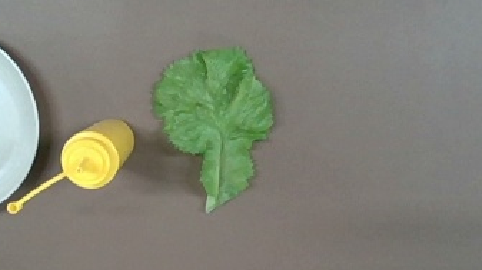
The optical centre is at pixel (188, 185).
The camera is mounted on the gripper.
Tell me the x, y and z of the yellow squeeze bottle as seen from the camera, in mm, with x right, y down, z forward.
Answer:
(-75, -24, 437)
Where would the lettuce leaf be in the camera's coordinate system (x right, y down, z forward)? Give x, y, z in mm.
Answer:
(23, -83, 565)
